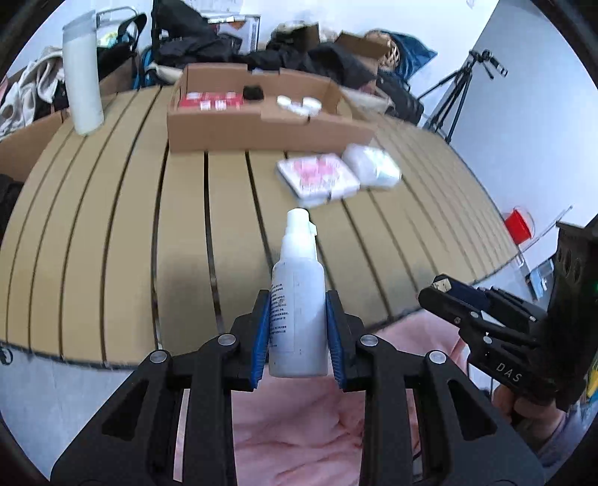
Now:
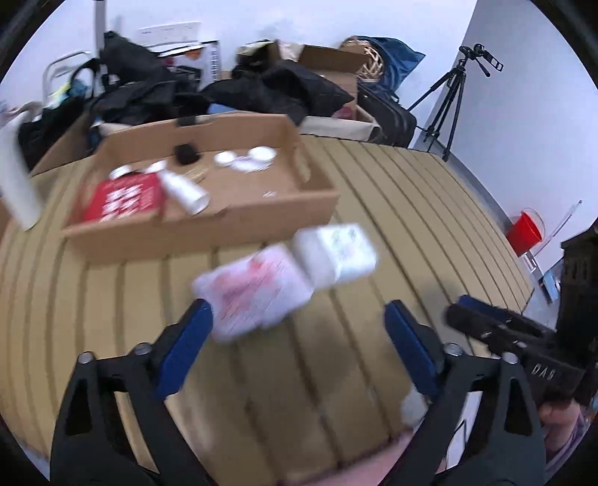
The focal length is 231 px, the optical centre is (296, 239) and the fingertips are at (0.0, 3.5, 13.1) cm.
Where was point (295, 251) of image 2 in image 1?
[345, 158]
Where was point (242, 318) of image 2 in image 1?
[316, 189]
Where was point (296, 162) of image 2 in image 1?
[338, 111]
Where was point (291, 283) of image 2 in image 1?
[345, 174]
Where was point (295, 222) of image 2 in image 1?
[346, 140]
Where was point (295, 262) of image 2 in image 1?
[346, 164]
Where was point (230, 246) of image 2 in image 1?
[296, 152]
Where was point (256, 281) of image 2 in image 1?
[322, 168]
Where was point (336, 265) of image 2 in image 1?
[376, 167]
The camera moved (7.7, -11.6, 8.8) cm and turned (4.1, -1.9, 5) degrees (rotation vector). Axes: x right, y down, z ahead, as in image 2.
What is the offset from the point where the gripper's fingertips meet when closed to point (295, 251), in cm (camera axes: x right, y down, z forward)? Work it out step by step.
In image 1: (345, 158)
Lens distortion: small
Corrected for the turn = (345, 158) rotated by (-4.1, 1.9, -5) degrees = (345, 171)
Disparity in y = 171 - 251 = -80 px
Pixels from centre = 171 - 239 = -68 px
Depth = (focal length * move down - pixels from centre * move ahead) / disparity = (231 * (-11.6) - (-68) * 8.8) / (-80) = (-2679.6 - (-598.4)) / (-80) = -2081.2 / (-80) = 26.0 cm
Right of the camera = (x - centre x) * depth / focal length = (295 - 296) * 26.0 / 231 = -0.1 cm
Down from the camera = (y - centre y) * depth / focal length = (251 - 239) * 26.0 / 231 = 1.4 cm
Offset = (right, down, depth) - fingertips = (-0.1, 1.4, 26.0) - (0.0, 3.5, 13.1) = (-0.1, -2.1, 12.9) cm
Between the fingers? no
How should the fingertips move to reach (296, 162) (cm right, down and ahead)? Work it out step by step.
In image 1: (338, 111)
Lens distortion: too large to triangulate
Estimated depth ~ 34.6 cm
Right of the camera ~ -0.1 cm
Down from the camera ~ -12.0 cm
Offset = (right, down, depth) - fingertips = (-0.1, -12.0, 34.6) - (0.0, 3.5, 13.1) = (-0.1, -15.5, 21.5) cm
Between the fingers? no
